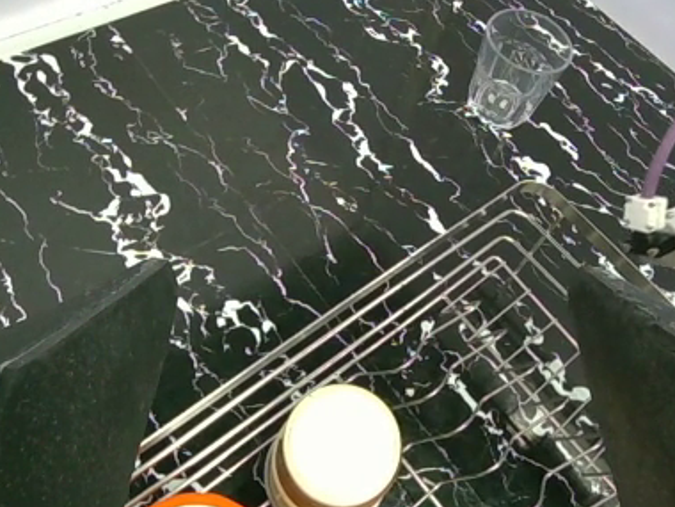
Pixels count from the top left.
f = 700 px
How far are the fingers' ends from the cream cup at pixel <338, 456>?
Roughly 25.1 centimetres.
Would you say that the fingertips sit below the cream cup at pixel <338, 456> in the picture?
No.
